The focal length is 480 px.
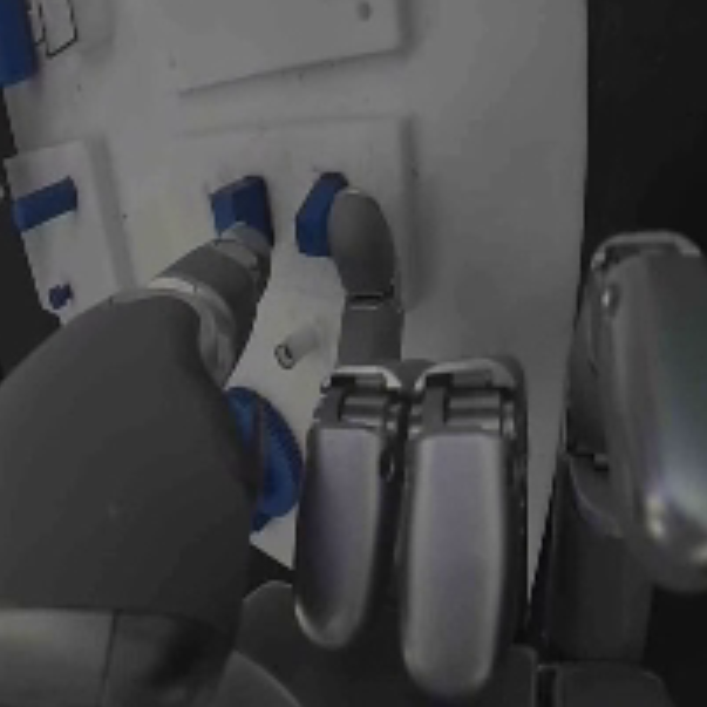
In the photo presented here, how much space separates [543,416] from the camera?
153mm

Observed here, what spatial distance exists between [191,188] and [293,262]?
57 mm

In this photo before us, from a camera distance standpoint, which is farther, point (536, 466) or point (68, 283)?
point (68, 283)

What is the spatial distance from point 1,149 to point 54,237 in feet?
0.501

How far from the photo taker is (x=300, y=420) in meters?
0.220

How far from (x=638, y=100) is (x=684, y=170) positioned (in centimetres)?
1.9

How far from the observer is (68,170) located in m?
0.243

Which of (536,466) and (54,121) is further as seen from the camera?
(54,121)

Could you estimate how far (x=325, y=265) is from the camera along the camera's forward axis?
167 mm

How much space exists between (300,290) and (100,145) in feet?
0.490

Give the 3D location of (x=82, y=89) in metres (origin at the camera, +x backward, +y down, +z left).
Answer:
(-0.227, -0.120, 0.152)

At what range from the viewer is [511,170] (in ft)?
0.428

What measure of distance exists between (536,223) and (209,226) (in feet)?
0.424

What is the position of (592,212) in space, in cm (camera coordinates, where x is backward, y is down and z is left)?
(-12.4, -3.0, -6.8)

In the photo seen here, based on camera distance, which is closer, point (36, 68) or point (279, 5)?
point (279, 5)

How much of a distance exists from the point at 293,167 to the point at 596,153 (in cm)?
9.7

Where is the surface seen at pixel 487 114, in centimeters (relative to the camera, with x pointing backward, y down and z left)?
(-12.8, -5.4, -3.9)

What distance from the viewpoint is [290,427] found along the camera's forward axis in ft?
0.742

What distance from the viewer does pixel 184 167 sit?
18.9cm

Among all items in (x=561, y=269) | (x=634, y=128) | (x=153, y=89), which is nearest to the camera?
(x=634, y=128)

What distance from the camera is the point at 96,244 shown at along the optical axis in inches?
9.92

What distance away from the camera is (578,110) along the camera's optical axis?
11.4 centimetres

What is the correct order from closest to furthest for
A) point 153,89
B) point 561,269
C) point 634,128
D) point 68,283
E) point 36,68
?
point 634,128 → point 561,269 → point 153,89 → point 36,68 → point 68,283
